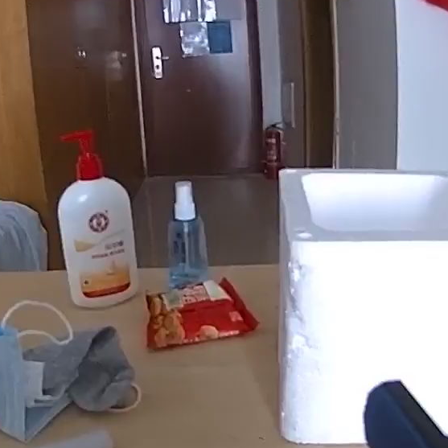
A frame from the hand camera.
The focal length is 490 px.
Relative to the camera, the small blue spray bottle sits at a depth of 0.568m.
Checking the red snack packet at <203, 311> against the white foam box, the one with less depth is the white foam box.
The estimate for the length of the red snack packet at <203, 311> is 0.101m.
